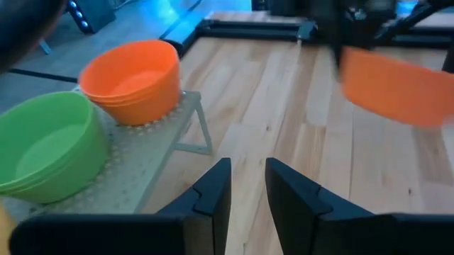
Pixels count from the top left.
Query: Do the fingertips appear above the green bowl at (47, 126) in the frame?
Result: No.
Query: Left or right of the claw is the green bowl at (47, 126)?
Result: Going by the photo, left.
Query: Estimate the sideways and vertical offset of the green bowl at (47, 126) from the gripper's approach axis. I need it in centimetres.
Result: Go 22.4 centimetres to the left and 3.2 centimetres down.
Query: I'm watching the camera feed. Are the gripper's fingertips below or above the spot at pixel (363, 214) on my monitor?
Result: In the photo, the gripper's fingertips are above the spot at pixel (363, 214).
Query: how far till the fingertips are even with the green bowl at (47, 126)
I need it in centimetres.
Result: Roughly 15.6 centimetres ahead of the tips.
